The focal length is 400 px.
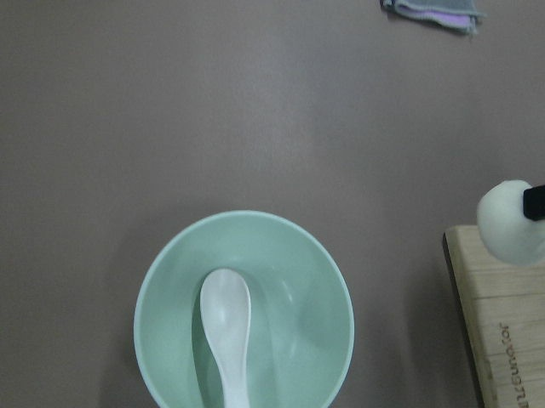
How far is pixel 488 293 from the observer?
0.34 metres

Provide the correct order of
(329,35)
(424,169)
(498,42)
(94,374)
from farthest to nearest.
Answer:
(498,42) → (329,35) → (424,169) → (94,374)

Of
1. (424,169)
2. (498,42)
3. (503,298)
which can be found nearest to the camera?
(503,298)

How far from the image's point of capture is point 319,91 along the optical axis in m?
0.38

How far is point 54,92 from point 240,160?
0.508 ft

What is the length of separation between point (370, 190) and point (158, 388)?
0.777 ft

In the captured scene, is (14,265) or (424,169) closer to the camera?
(14,265)

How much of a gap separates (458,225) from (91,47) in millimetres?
363

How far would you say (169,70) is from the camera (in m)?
0.34

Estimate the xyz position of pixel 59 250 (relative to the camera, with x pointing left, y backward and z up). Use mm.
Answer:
(148, -273, -30)

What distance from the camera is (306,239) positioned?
0.27m

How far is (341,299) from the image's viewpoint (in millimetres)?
262

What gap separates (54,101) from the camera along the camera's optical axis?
0.31 metres

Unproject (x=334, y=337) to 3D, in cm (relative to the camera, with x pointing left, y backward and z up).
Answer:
(-4.1, -26.2, -8.7)

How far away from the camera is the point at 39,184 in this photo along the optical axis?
0.933ft

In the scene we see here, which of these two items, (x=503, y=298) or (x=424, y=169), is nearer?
(x=503, y=298)

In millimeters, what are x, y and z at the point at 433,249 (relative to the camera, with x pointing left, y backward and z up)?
(-144, -356, -39)

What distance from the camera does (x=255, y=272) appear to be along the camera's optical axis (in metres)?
0.29

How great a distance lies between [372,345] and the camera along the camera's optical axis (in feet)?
1.02

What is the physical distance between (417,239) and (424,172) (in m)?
0.07

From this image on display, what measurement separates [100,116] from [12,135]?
0.06 m

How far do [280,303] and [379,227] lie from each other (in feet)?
0.39

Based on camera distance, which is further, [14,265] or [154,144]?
[154,144]
